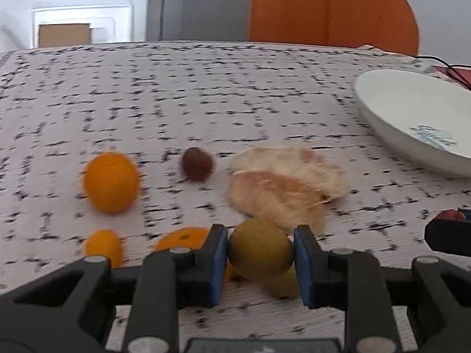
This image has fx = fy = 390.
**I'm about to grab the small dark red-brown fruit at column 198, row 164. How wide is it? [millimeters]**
23 millimeters

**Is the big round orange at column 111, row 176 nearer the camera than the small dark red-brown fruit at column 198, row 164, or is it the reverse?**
the big round orange

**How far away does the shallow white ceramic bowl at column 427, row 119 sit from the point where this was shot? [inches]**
16.4 inches

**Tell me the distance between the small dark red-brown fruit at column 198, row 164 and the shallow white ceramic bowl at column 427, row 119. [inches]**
10.9 inches

